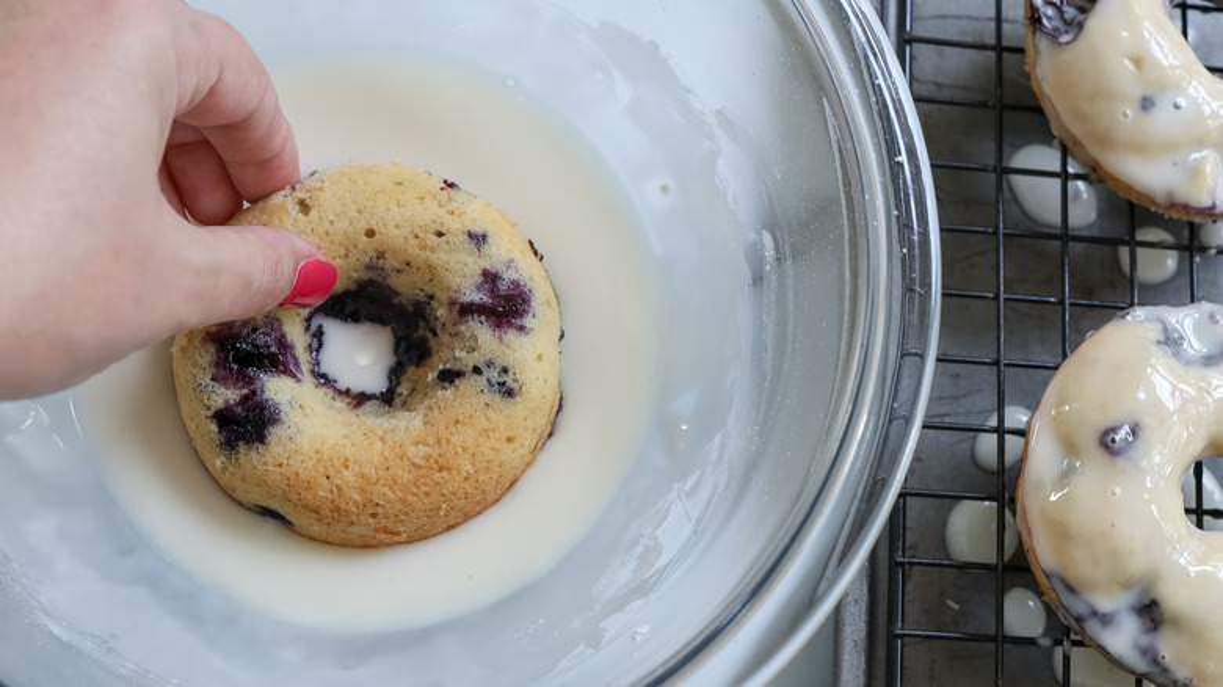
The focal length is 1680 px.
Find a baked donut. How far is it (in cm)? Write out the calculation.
Pixel: (414, 345)
Opposite edges: (254, 508), (508, 220)
Size in the image = sqrt((508 - 254)^2 + (508 - 220)^2) = 384 px
Real size ≈ 7.8 cm
Distance = focal length * real size / size in the image = 1680 * 7.8 / 384 = 34.1 cm
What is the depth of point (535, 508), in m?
0.351
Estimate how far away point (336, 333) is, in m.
0.350
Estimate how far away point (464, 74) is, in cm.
37.3
